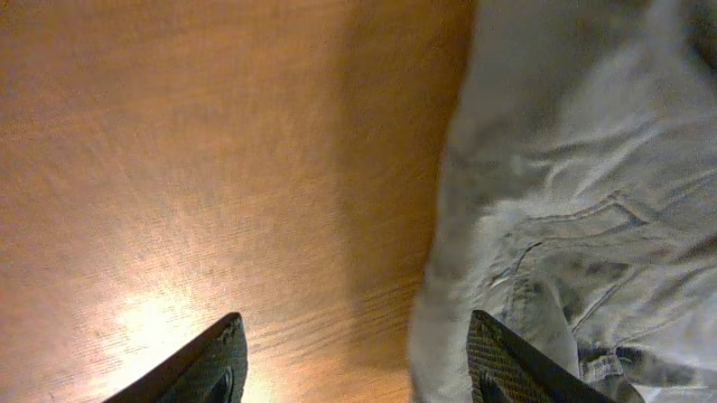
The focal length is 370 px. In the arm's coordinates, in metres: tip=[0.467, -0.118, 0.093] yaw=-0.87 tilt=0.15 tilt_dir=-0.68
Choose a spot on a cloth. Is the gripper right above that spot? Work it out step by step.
Cloth: pixel (574, 250)
Going straight down, the gripper lands at: (328, 188)
Error right in the image ≈ 0.156 m
Error up in the image ≈ -0.051 m
Image right, in the arm's axes = (cos(yaw), sin(yaw)) = (cos(-0.87), sin(-0.87)) = (0.645, -0.764)
Image up, in the arm's axes = (-sin(yaw), cos(yaw)) = (0.764, 0.645)
Move = error right · image right + error up · image up = 0.156 · (0.645, -0.764) + (-0.051) · (0.764, 0.645) = (0.062, -0.152) m
Goal = tip + move = (0.467, -0.118) + (0.062, -0.152) = (0.529, -0.270) m
Length of the move = √(0.062² + (-0.152)²) = 0.164 m
Lined up (within 0.02 m)? 0.164 ≥ 0.02, so no
